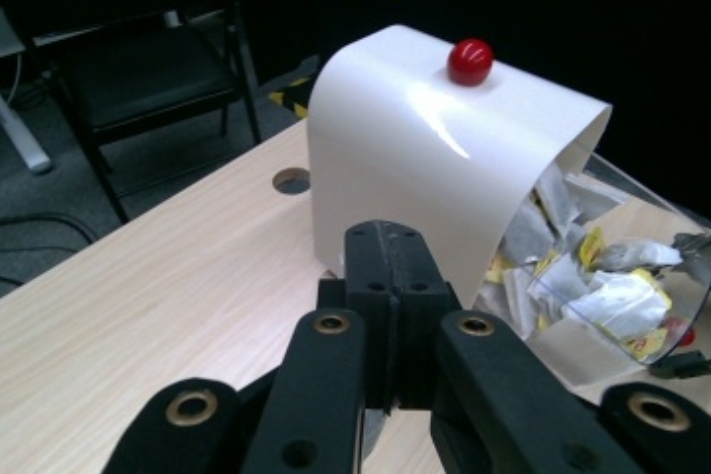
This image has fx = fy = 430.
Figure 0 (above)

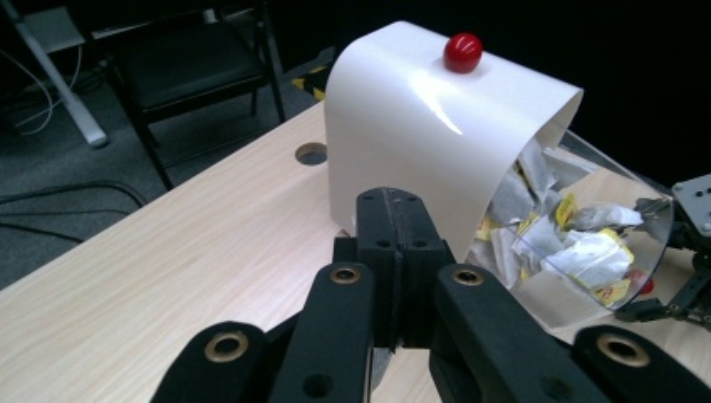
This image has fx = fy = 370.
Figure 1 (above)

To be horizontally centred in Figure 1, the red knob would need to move left.
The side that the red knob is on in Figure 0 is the right.
